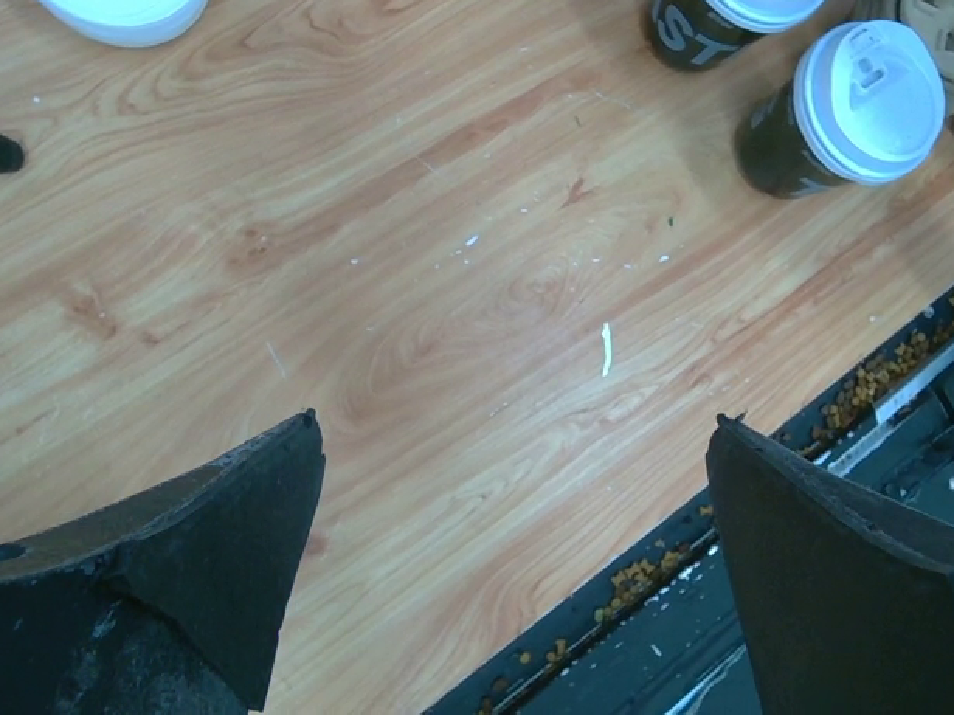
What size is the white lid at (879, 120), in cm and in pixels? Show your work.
Physical size ≈ 8.7 cm
Endpoints: (834, 29), (906, 173)
Apparent size = √((906 - 834)² + (173 - 29)²) = 161 px
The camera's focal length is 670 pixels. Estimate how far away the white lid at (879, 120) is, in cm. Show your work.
Depth = focal length · physical size / apparent size = 670 · 8.7 / 161 = 36.2 cm
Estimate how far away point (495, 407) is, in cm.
40.2
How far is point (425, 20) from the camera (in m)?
0.41
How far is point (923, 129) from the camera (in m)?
0.37
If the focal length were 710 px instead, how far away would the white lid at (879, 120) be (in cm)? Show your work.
Depth = focal length · physical size / apparent size = 710 · 8.7 / 161 = 38.4 cm
